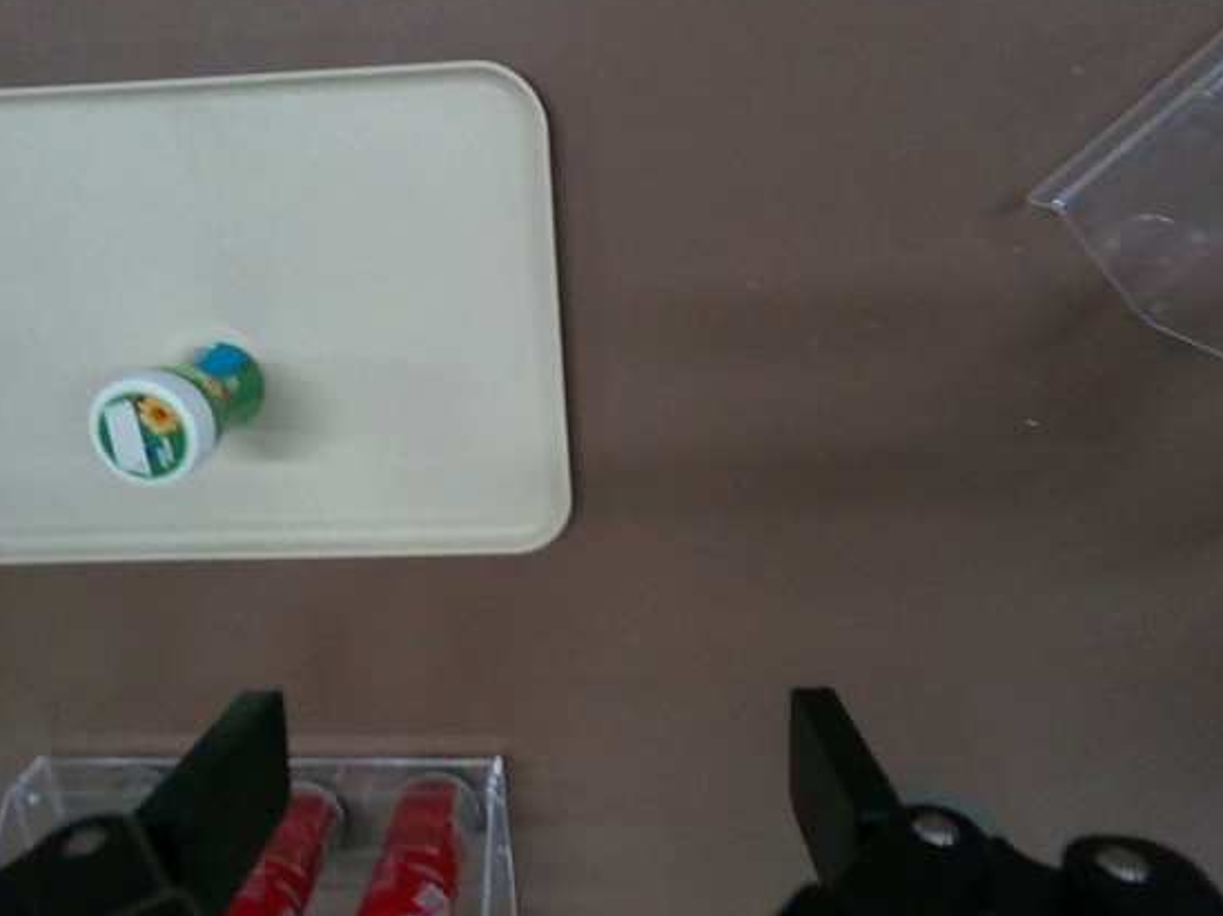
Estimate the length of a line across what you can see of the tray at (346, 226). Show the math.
Real size ≈ 27.1 cm
Opposite edges: (202, 80), (230, 556)
Size in pixels = √((230 − 202)² + (556 − 80)²) = 477 px
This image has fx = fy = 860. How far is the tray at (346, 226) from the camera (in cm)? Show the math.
Depth = focal length × real size ÷ size in pixels = 860 × 27.1 ÷ 477 = 48.9 cm
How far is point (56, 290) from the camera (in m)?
0.47
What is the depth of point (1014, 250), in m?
0.45
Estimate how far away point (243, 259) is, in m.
0.46
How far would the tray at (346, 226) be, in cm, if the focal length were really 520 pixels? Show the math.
Depth = focal length × real size ÷ size in pixels = 520 × 27.1 ÷ 477 = 29.5 cm
